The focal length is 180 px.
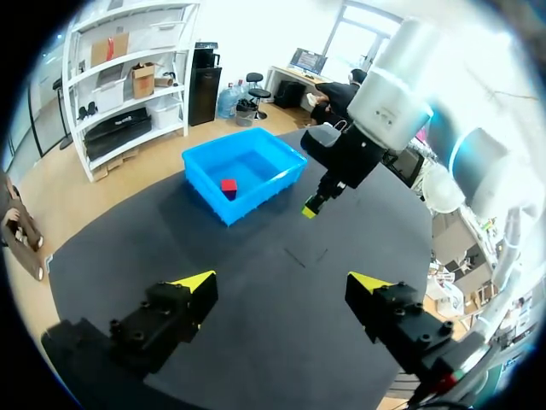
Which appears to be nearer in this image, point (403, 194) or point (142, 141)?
point (403, 194)

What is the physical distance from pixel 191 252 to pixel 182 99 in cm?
172.5

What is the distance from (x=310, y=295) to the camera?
28.2 centimetres

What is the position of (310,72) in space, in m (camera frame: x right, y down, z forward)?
(0.463, -2.193, 2.244)

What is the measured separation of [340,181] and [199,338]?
307 millimetres

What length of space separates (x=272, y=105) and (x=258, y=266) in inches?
117.56

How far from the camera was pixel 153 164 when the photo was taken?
1229 mm

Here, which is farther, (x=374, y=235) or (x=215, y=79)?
(x=215, y=79)

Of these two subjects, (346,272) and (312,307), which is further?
(346,272)

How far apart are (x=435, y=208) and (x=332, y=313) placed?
1336 mm

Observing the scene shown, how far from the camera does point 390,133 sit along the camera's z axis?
0.532 ft

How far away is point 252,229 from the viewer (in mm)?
332

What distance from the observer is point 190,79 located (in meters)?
1.278

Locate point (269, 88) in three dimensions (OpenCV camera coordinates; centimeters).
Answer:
(-18.9, -189.2, 236.0)

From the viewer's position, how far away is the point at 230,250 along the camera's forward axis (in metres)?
0.292

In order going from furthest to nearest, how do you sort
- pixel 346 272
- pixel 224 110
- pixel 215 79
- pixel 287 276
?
pixel 224 110 → pixel 215 79 → pixel 346 272 → pixel 287 276

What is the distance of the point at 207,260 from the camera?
27.0cm

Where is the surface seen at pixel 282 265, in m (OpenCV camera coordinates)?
(0.003, 0.098, 0.305)

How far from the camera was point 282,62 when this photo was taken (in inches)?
82.48

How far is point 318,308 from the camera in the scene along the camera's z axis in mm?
270

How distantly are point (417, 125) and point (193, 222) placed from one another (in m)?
0.376

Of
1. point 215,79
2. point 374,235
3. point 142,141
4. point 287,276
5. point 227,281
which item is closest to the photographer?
point 227,281

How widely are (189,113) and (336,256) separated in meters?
1.998
